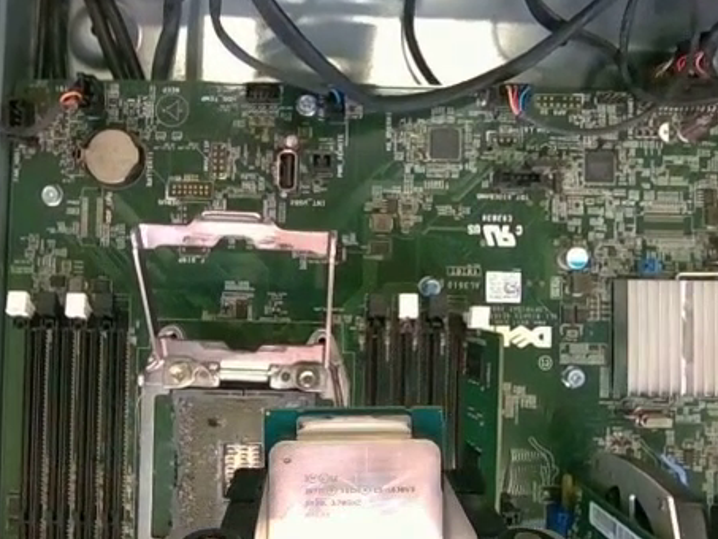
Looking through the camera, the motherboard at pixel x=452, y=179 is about 236 millimeters away.
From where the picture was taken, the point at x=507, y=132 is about 237 millimeters away.
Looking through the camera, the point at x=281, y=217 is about 232 millimeters away.
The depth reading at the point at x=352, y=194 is 233 millimeters.
